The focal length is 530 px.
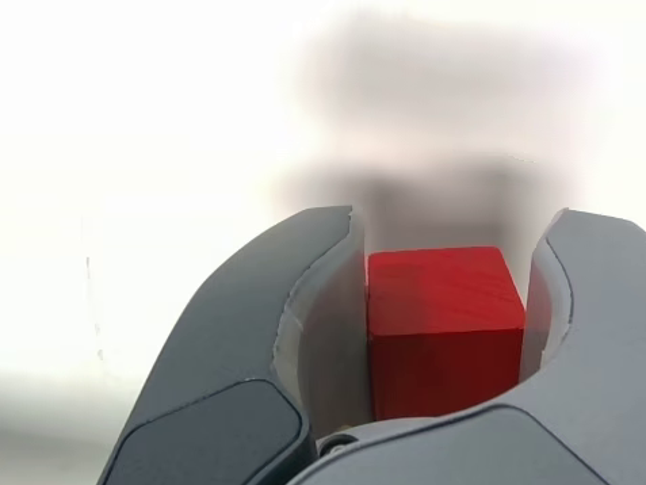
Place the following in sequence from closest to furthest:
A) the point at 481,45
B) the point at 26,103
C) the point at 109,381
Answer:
the point at 481,45 < the point at 26,103 < the point at 109,381

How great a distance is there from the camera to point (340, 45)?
17.3cm

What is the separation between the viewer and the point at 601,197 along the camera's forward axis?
0.630ft

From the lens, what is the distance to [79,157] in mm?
198

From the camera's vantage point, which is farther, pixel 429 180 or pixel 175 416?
pixel 429 180

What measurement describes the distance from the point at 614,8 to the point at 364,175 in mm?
96

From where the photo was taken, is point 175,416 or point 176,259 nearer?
point 175,416

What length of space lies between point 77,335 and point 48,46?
12.2 centimetres

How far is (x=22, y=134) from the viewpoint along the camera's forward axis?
0.196 meters

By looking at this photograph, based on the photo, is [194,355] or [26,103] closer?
[194,355]

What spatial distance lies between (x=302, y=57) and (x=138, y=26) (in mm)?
53

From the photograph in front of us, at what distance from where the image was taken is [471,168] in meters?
0.190

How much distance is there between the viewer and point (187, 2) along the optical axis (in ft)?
0.559

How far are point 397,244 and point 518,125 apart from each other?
0.063m

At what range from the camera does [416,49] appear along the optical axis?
0.172 metres

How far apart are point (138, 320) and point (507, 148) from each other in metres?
0.167

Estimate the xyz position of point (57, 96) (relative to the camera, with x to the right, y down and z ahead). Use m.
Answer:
(-0.091, -0.050, 0.188)

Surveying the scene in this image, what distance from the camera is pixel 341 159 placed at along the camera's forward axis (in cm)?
19.2

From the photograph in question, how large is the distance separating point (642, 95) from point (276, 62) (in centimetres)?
12.4

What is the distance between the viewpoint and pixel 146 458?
0.222 feet

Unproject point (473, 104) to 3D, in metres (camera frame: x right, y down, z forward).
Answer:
(0.052, -0.047, 0.179)

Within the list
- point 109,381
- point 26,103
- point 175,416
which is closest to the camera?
point 175,416

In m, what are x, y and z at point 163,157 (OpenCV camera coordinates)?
(-0.057, -0.031, 0.196)
